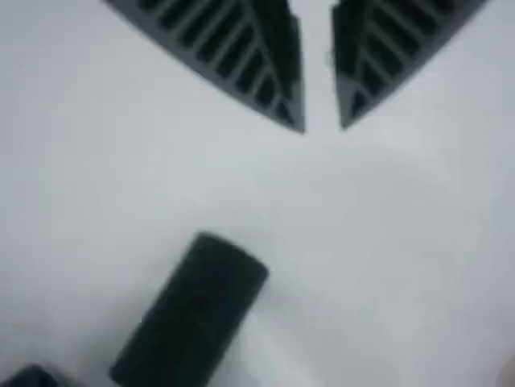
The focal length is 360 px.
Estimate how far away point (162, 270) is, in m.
0.206
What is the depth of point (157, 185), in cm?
19.2
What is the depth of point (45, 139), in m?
0.197
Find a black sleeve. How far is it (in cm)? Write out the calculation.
Position in the image: (194, 310)
Edges: (156, 301), (228, 348)
Size in the image = √((228 − 156)² + (348 − 301)²) = 86 px
True size ≈ 4.0 cm
Distance = focal length × true size ÷ size in the image = 360 × 4.0 ÷ 86 = 16.7 cm
